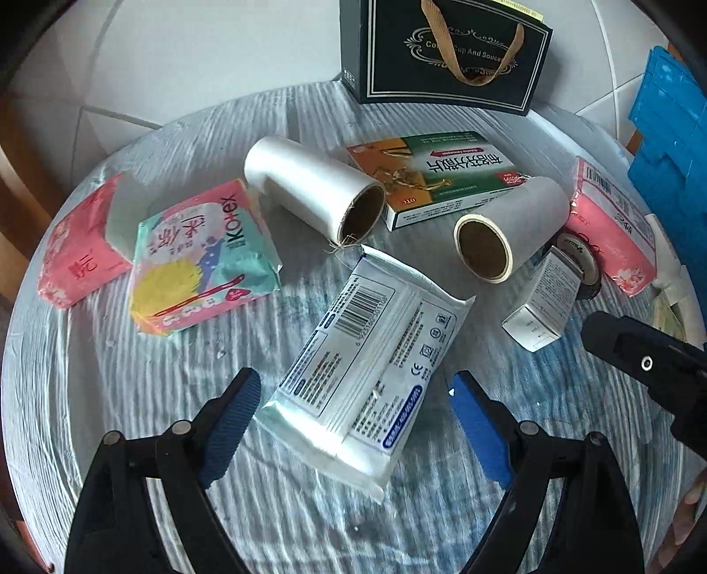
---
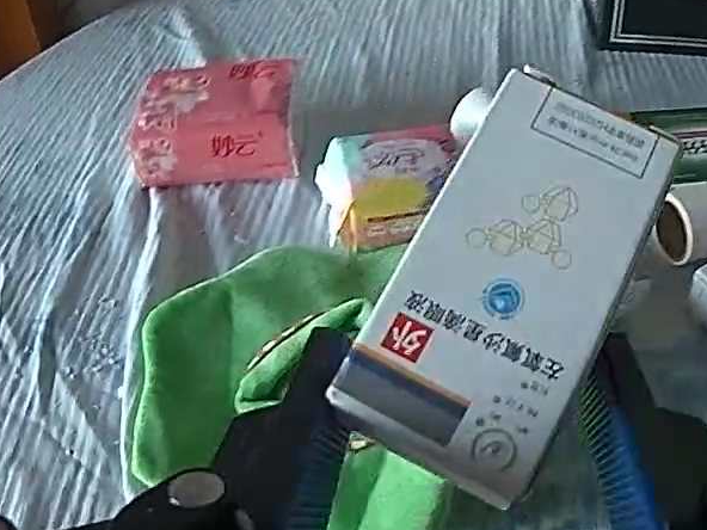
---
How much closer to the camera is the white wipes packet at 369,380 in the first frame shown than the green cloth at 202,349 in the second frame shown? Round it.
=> 10 inches
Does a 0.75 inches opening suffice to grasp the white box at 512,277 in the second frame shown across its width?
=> no
